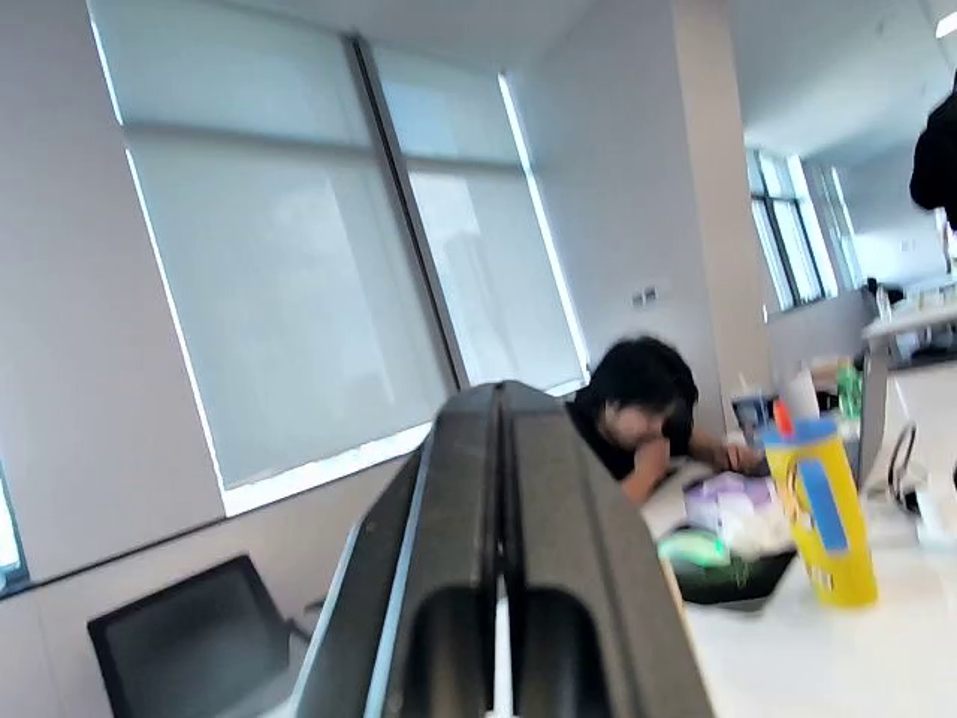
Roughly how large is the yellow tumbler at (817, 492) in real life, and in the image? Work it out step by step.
True size ≈ 21.8 cm
Opposite edges: (796, 422), (851, 606)
Size in pixels = sqrt((851 - 796)^2 + (606 - 422)^2) = 192 px
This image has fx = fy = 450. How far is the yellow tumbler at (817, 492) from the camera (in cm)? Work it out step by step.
Depth = focal length * true size / size in pixels = 450 * 21.8 / 192 = 51.1 cm
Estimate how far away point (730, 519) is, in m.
0.736
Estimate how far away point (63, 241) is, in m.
1.258
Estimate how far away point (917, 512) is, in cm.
66.1
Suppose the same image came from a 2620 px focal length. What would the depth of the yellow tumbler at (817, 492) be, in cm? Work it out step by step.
Depth = focal length * true size / size in pixels = 2620 * 21.8 / 192 = 297.5 cm
